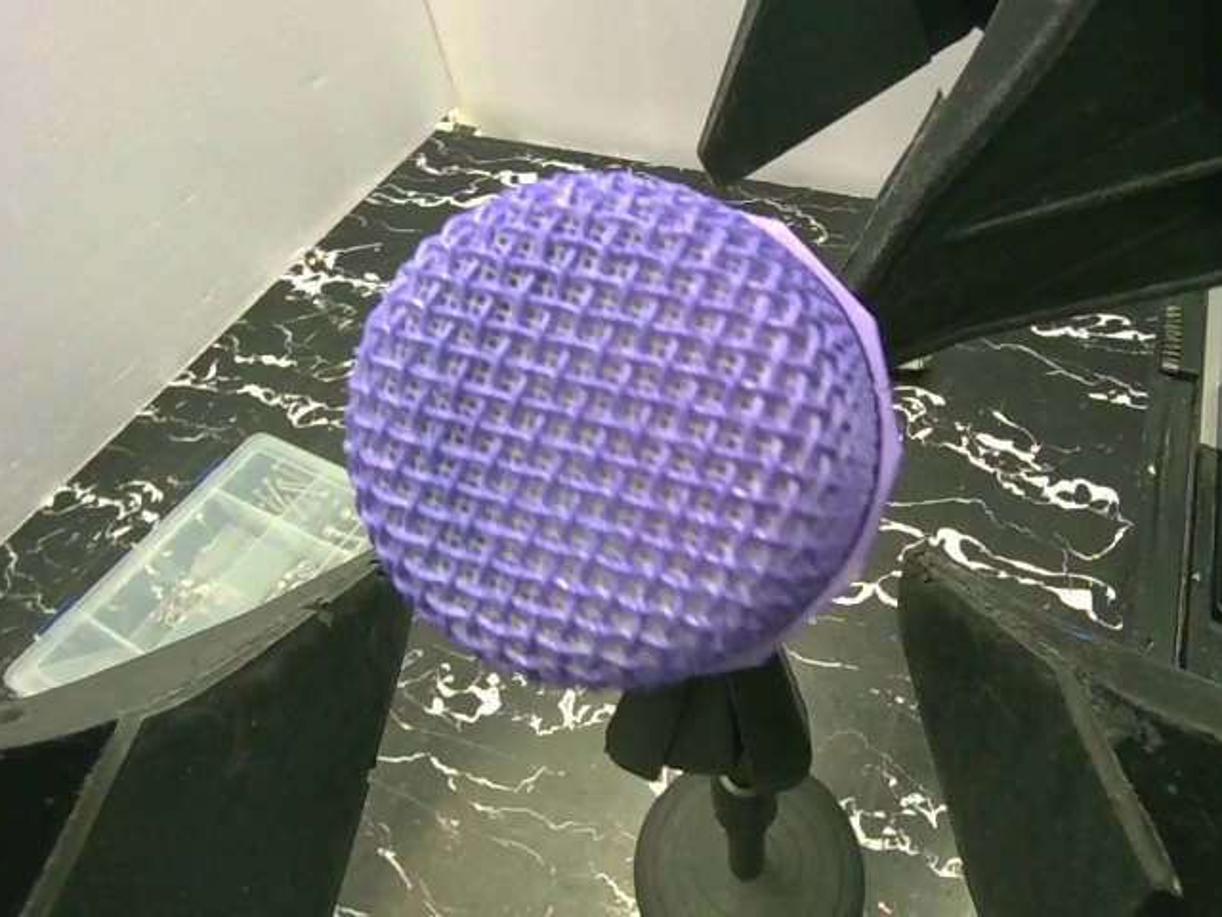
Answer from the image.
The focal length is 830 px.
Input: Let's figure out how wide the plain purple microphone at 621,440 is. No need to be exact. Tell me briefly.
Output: 5 centimeters or so.
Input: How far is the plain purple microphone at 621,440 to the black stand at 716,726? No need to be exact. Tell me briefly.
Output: I get 11 centimeters.
